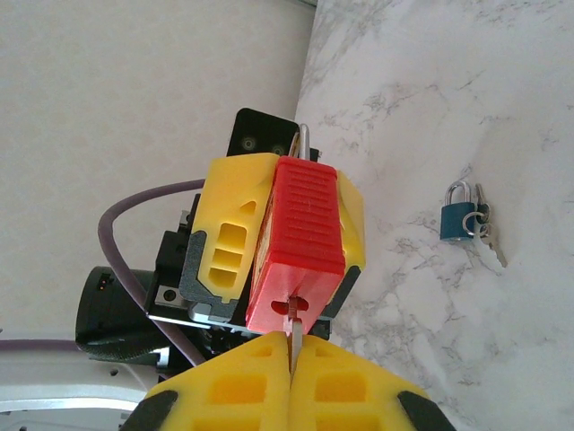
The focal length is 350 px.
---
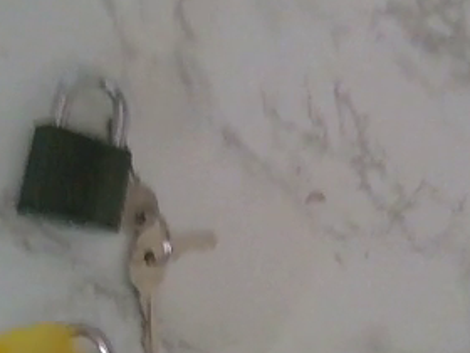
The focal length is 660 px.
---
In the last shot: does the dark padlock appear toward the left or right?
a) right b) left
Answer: b)
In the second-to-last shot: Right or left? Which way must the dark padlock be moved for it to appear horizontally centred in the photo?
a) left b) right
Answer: a)
